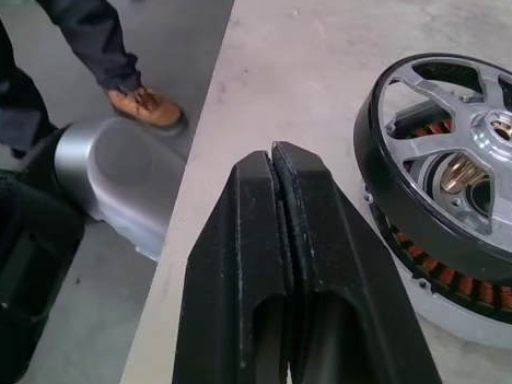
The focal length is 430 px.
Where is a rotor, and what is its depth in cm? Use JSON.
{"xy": [486, 144], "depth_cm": 13.4}
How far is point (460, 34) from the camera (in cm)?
23.4
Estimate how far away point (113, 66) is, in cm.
101.6
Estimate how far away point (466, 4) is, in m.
0.248
